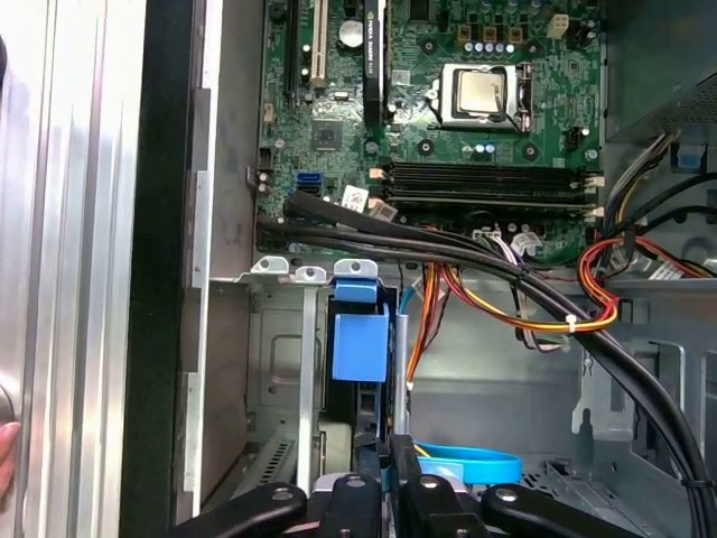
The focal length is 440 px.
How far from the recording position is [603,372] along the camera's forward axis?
0.885ft

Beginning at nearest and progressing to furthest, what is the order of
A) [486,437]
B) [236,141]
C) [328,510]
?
[328,510], [236,141], [486,437]

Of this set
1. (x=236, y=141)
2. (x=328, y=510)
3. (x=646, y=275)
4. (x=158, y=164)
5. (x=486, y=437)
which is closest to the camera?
(x=328, y=510)

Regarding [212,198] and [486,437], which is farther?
[486,437]

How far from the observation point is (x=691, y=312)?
22.2cm

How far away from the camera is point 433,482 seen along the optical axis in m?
0.111

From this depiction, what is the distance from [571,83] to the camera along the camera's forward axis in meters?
0.320

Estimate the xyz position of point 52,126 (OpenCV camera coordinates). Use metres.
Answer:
(-0.237, -0.115, 0.339)

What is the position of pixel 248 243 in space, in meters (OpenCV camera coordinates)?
(-0.077, -0.021, 0.308)

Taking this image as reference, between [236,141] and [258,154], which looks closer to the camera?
[236,141]

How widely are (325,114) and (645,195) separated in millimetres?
241

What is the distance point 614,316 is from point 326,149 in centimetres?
21.3

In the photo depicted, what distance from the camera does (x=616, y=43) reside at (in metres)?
0.315

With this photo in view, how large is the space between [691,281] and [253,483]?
9.83 inches

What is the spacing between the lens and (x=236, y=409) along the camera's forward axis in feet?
0.953

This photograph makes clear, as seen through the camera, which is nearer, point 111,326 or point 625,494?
point 625,494

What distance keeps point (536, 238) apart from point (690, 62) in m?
0.125

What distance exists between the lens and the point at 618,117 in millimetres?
311

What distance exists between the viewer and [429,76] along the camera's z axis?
321 mm

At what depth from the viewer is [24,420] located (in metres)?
0.332

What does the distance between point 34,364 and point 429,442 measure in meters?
0.305

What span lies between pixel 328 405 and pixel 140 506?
76 mm

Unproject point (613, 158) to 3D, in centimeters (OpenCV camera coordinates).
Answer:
(18.9, -8.6, 32.6)
